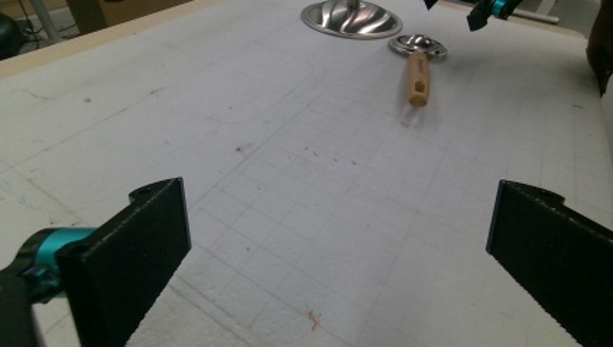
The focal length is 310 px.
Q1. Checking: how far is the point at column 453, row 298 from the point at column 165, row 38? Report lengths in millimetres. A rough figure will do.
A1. 401mm

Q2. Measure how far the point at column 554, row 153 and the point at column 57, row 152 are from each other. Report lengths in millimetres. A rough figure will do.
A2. 394mm

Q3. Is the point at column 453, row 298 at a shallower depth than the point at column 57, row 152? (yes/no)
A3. yes

